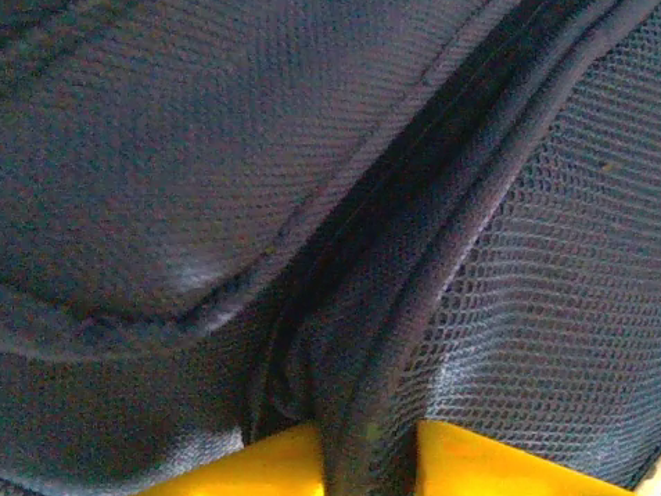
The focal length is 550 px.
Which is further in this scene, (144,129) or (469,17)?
(469,17)

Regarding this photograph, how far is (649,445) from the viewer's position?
129mm

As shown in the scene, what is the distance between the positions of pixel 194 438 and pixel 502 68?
0.282ft

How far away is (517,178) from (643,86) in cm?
4.1

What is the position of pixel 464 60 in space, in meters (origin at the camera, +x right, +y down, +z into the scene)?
(0.024, -0.033, 0.095)

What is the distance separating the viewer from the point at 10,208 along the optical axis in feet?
0.213

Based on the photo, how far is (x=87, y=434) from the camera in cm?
8.9

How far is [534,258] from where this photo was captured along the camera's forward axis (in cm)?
9.5

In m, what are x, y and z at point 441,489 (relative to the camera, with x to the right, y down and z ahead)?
(0.014, 0.030, 0.067)

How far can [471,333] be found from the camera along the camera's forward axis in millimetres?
89

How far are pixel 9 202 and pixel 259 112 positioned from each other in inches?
1.27

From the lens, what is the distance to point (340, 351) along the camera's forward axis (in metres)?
0.086

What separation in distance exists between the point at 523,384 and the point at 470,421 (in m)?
0.014

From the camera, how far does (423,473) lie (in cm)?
7.2

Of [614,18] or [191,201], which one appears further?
[614,18]

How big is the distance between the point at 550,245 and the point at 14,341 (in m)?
0.084

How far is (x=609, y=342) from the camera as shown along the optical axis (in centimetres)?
10.8

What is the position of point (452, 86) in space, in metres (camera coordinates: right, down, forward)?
(0.022, -0.029, 0.096)

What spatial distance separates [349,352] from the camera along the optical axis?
0.084 metres

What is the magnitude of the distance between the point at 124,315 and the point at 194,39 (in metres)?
0.037

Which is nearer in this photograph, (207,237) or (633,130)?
(207,237)
